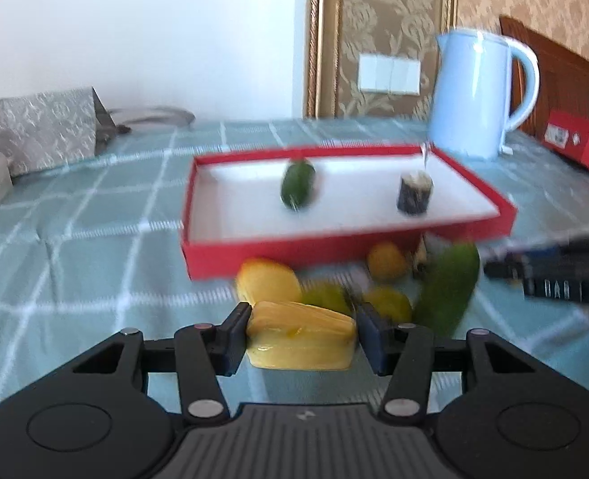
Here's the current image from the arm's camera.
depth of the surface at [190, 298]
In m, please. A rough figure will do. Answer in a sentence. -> The surface at [190, 298] sits 0.23 m from the camera.
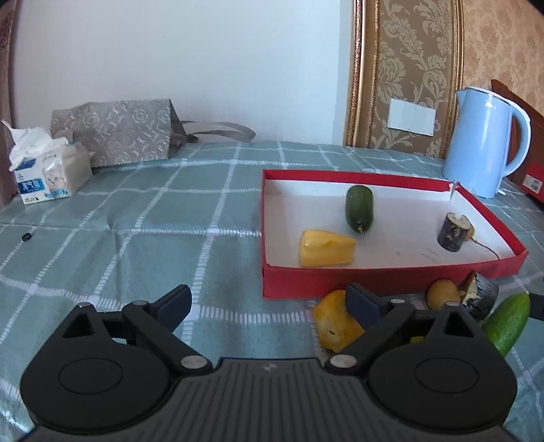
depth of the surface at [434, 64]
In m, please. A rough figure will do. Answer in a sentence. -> The surface at [434, 64] sits 0.53 m from the camera.
